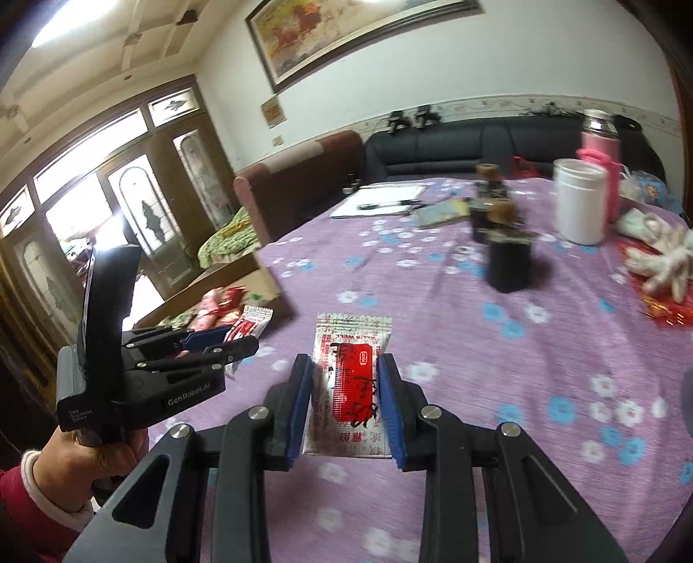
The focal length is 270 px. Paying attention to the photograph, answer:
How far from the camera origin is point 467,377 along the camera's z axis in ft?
0.65

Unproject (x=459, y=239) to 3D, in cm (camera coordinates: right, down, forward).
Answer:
(17.3, -7.9, 37.1)

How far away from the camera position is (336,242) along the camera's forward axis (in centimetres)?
49.9

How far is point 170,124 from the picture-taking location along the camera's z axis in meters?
2.26

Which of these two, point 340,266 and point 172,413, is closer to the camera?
point 172,413

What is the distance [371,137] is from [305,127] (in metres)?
0.84

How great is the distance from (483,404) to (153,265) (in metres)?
3.40

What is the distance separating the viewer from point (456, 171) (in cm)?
123.6

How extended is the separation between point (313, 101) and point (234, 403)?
7.546 feet

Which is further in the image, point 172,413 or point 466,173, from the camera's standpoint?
point 466,173

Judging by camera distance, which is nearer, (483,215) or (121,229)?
(483,215)

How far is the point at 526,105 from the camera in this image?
928 millimetres

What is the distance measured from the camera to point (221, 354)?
18.5 cm

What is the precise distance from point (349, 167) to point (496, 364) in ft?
5.90

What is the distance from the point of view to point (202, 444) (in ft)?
0.20

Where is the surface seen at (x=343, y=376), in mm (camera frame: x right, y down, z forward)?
(-1, 37, 112)

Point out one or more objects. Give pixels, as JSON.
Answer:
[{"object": "box", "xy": [263, 281]}, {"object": "pink flask", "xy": [599, 160]}]

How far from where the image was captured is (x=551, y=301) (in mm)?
217
